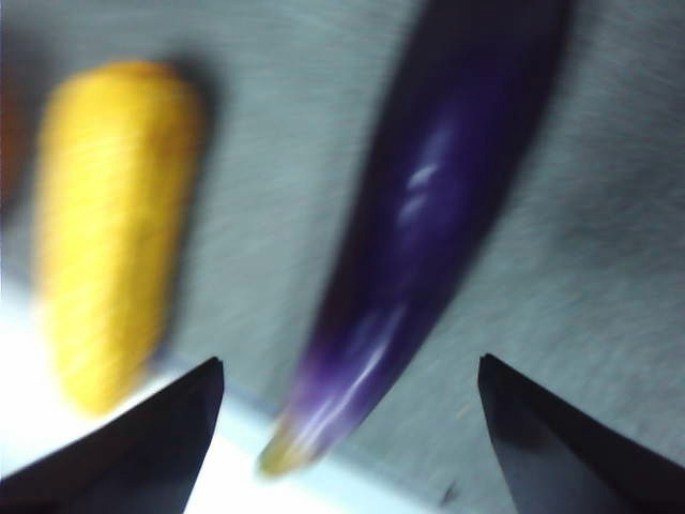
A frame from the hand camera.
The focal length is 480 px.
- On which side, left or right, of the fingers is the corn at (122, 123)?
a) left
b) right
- a
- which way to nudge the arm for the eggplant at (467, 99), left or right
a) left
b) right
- b
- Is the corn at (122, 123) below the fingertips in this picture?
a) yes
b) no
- b
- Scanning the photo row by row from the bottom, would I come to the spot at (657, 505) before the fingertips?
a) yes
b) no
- a
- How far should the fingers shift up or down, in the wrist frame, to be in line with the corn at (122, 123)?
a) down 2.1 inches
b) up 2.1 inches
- b
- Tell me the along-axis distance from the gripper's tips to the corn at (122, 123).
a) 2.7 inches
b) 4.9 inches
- a
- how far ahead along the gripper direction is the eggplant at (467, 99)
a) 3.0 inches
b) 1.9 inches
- b
